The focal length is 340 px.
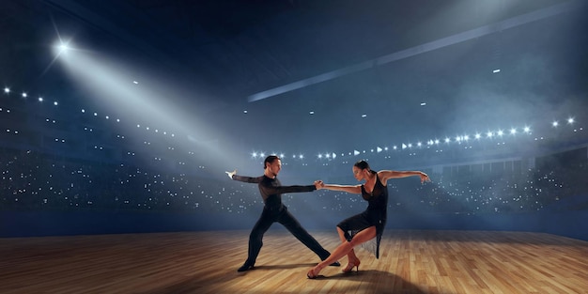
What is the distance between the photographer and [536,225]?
12453 millimetres

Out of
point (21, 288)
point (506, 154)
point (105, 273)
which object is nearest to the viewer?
point (21, 288)

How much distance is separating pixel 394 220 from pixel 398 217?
257 mm

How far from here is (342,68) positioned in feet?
32.2

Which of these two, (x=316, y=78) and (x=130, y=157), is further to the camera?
(x=130, y=157)

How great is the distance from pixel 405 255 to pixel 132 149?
35.2ft

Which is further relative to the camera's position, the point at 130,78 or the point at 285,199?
the point at 285,199

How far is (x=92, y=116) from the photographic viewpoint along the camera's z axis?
1180cm

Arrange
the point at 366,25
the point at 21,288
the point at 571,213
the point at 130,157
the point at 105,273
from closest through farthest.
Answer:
the point at 21,288 → the point at 105,273 → the point at 366,25 → the point at 571,213 → the point at 130,157

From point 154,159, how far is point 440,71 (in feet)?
36.1

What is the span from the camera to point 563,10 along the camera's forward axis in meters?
7.04

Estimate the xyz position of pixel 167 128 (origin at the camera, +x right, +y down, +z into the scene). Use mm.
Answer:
(-5454, -811, 14508)

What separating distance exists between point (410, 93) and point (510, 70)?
307 cm

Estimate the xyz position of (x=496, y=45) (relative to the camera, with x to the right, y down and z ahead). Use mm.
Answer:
(5224, -2618, 8672)

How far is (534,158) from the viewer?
48.8 feet

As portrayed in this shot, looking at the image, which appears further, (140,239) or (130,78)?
(130,78)

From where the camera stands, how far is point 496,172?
15.6 meters

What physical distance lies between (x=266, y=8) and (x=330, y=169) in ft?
46.0

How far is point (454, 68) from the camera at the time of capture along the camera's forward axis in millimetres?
10086

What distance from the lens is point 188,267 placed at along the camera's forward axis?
4684 millimetres

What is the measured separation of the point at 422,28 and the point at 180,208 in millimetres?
10788

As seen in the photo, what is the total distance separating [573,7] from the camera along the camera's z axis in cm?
697

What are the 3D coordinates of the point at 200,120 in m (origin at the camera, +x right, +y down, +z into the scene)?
(-4.10, -1.15, 14.74)
